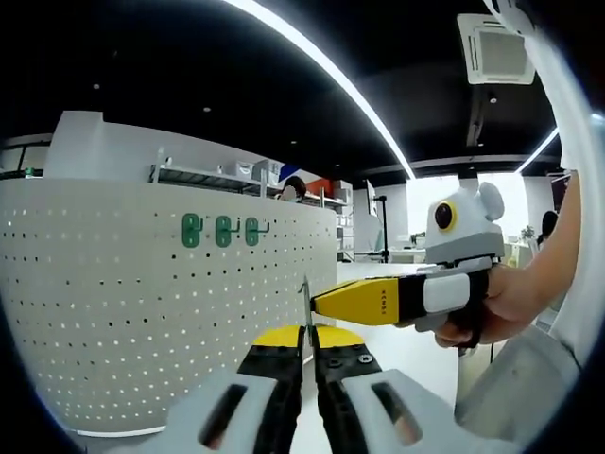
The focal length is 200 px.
How much distance separates the camera from the white pegboard panel at (142,303)?
Its depth is about 7 in.

How much distance separates the camera from pixel (245,170)?
Its depth is about 103 in.

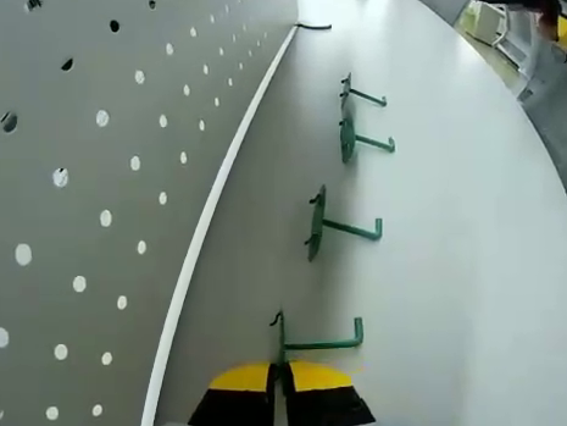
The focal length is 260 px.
How much distance separates the camera from pixel (122,117)?
Its depth is about 3 in.

How much distance separates the camera from the upright white pegboard at (66,188)?
Its depth is about 2 in.

